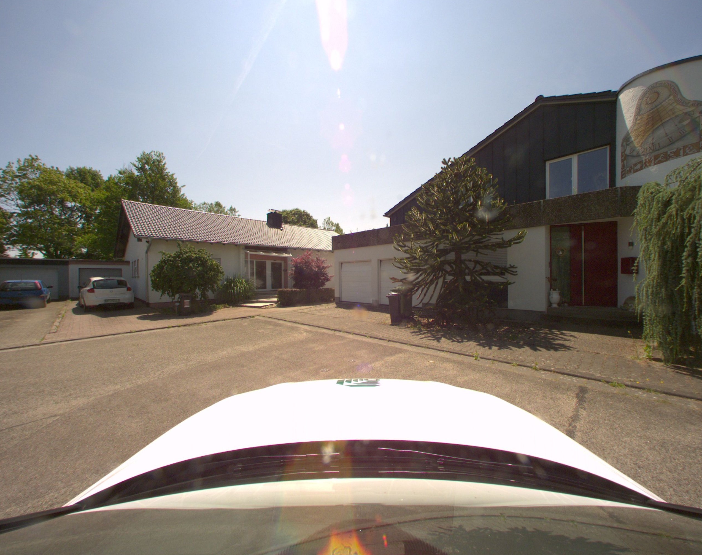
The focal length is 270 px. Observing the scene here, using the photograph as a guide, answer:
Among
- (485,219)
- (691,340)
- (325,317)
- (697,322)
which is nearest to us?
(697,322)

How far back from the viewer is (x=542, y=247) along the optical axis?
7.96 m

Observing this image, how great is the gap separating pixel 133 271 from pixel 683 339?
84.9 ft

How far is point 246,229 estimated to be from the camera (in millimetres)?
19174

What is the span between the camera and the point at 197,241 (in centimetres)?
1457

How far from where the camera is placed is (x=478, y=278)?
30.6 ft

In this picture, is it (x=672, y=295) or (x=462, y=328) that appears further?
(x=462, y=328)

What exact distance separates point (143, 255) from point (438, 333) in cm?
1665

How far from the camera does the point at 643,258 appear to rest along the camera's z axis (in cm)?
424

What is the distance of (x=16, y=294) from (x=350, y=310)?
54.8ft

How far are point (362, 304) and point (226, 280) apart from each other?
7957mm

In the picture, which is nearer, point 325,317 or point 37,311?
point 325,317

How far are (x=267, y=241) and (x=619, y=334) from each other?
17618 mm

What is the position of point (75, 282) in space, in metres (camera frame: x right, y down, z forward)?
(-18.77, 0.35, 18.43)

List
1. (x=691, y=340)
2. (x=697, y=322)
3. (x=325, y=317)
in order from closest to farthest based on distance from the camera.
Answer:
(x=697, y=322), (x=691, y=340), (x=325, y=317)

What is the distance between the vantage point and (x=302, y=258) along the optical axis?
1662 cm

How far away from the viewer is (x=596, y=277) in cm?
793

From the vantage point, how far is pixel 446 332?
6960 mm

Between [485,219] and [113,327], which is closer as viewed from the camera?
[485,219]

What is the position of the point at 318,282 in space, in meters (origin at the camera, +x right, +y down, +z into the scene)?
(-2.16, 0.35, 17.82)

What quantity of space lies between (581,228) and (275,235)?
58.5 ft

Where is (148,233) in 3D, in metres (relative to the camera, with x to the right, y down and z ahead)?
(-10.14, -2.16, 13.46)

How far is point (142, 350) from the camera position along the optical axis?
5991mm
